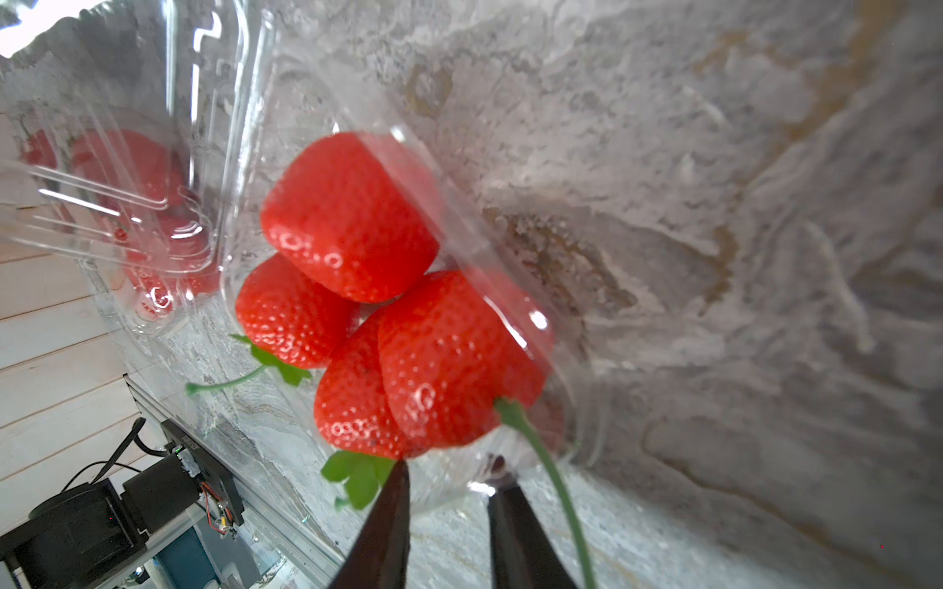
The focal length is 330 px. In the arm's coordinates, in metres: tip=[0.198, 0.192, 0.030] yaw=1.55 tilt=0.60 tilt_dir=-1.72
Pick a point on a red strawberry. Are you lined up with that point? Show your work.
Red strawberry: at (296, 320)
Spot straight below the gripper: (491, 427)
Gap right in the image ~ -0.046 m
Gap up in the image ~ 0.039 m
Image right, in the arm's axes = (cos(yaw), sin(yaw)) = (cos(1.55), sin(1.55)) = (0.021, 1.000)
Image up, in the arm's axes = (-sin(yaw), cos(yaw)) = (-1.000, 0.021)
Move = gap right * image right + gap up * image up = -0.046 * (0.021, 1.000) + 0.039 * (-1.000, 0.021) = (-0.040, -0.045) m
New position = tip + move = (0.198, 0.192) + (-0.040, -0.045) = (0.158, 0.147) m
Distance to move = sqrt((-0.040)**2 + (-0.045)**2) = 0.060 m
Lined up (within 0.02 m)? 0.060 >= 0.02, so no
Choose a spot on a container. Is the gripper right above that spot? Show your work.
Container: at (312, 101)
Spot straight below the gripper: (491, 427)
Gap right in the image ~ -0.071 m
Gap up in the image ~ 0.096 m
Image right, in the arm's axes = (cos(yaw), sin(yaw)) = (cos(1.55), sin(1.55)) = (0.021, 1.000)
Image up, in the arm's axes = (-sin(yaw), cos(yaw)) = (-1.000, 0.021)
Move = gap right * image right + gap up * image up = -0.071 * (0.021, 1.000) + 0.096 * (-1.000, 0.021) = (-0.097, -0.069) m
New position = tip + move = (0.198, 0.192) + (-0.097, -0.069) = (0.101, 0.123) m
Distance to move = sqrt((-0.097)**2 + (-0.069)**2) = 0.119 m
Lined up (within 0.02 m)? 0.119 >= 0.02, so no
